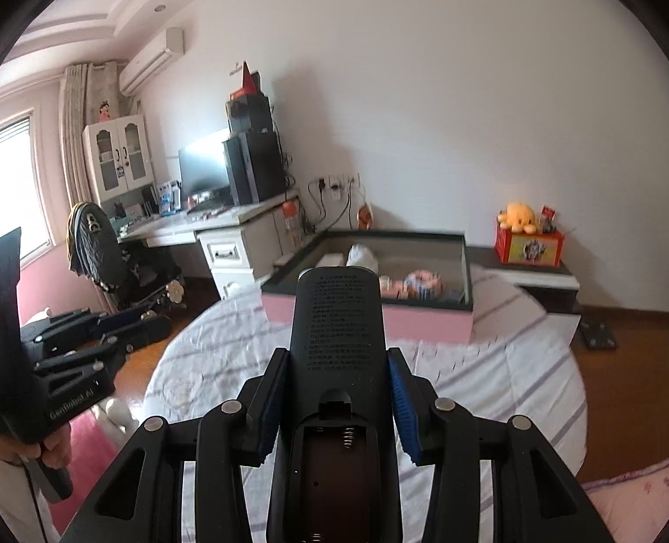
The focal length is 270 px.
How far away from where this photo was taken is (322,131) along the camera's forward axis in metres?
1.322

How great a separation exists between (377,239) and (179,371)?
0.411 meters

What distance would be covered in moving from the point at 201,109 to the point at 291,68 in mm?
765

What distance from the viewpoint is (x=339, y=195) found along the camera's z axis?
1444 millimetres

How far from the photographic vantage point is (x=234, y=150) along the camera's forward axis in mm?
1164

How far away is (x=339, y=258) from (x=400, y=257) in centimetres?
11.9

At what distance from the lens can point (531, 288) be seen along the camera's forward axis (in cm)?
91.9

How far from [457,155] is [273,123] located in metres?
1.019

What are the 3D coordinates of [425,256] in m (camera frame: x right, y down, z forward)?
(0.172, -0.030, 0.492)

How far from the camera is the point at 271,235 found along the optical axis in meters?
1.315

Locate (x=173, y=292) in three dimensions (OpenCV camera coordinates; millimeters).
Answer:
(-122, 14, 177)

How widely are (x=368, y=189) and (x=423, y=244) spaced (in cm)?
98.0

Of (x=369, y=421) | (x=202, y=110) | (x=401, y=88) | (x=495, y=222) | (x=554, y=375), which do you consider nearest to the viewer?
(x=369, y=421)

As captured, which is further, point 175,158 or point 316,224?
point 175,158

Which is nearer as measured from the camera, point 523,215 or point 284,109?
point 523,215

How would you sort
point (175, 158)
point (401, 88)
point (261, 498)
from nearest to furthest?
point (261, 498) < point (401, 88) < point (175, 158)

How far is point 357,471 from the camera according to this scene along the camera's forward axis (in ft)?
0.218

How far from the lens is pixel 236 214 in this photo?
3.609 feet

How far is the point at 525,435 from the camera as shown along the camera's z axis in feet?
0.169

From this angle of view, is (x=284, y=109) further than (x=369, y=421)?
Yes

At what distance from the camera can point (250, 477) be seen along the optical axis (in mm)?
169

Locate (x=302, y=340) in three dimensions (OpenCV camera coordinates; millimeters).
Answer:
(-14, 29, 113)

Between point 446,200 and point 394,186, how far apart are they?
282 mm
